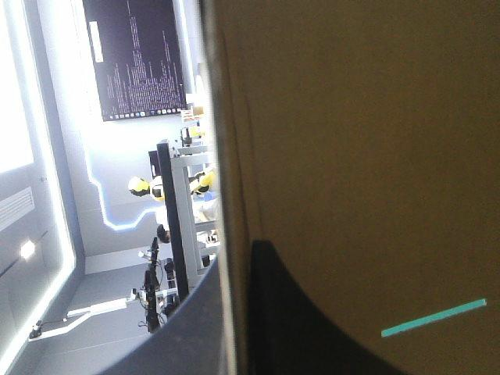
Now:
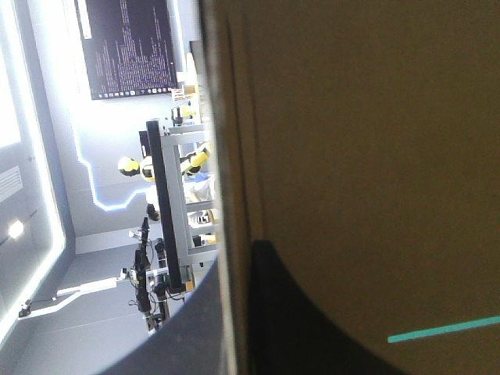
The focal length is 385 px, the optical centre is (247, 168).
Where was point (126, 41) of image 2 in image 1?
[137, 64]
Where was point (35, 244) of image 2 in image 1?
[46, 264]
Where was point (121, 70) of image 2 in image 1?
[131, 92]
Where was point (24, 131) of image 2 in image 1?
[37, 152]
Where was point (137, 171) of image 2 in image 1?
[147, 191]
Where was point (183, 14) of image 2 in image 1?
[192, 37]
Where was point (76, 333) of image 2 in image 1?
[86, 355]
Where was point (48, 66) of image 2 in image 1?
[61, 89]
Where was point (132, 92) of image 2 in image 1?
[142, 113]
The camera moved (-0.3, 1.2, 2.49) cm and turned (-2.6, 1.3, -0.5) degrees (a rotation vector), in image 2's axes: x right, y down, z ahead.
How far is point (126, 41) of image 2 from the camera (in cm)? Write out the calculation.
Same point in image 1: (137, 64)
Lens distortion: small
Corrected for the turn = (137, 64) rotated by (2.6, -1.3, 0.5) degrees = (127, 43)
Parallax in y = 43 - 41 = 2 px, too small to triangulate
Depth ≈ 431.7 cm
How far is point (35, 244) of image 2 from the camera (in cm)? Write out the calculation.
Same point in image 1: (46, 264)
Lens distortion: small
Corrected for the turn = (46, 264) rotated by (2.6, -1.3, 0.5) degrees = (36, 245)
Parallax in x = 36 - 35 = 1 px, too small to triangulate
Depth ≈ 398.3 cm
